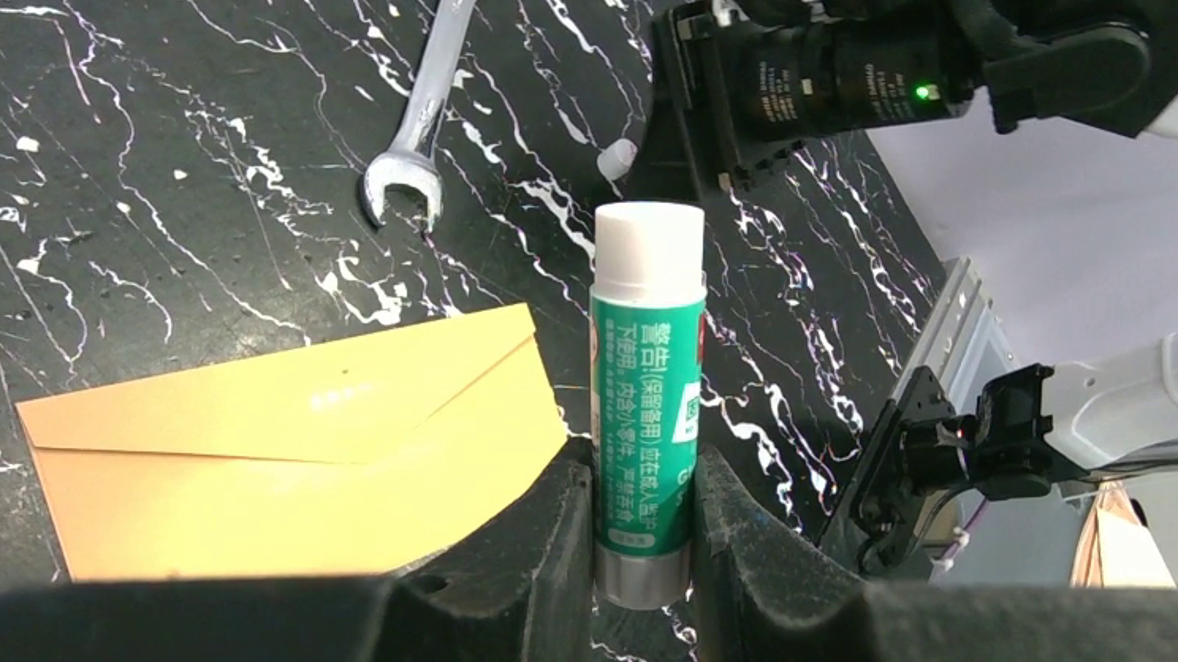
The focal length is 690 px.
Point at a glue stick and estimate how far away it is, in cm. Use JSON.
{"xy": [649, 233], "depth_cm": 10.3}
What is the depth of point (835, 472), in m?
0.548
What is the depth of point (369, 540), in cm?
31.0
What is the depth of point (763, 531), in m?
0.094
